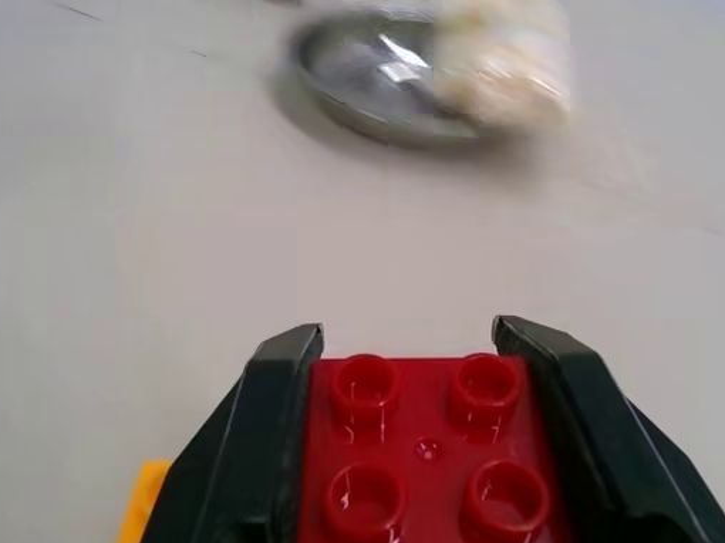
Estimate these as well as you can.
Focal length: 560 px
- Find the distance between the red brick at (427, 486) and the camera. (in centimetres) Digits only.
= 6.6
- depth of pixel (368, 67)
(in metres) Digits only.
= 0.319
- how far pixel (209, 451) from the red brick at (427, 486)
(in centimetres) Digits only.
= 2.6
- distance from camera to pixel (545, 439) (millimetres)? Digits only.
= 70
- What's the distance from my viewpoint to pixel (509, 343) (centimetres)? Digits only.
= 8.7
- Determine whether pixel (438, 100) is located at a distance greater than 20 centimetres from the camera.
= yes
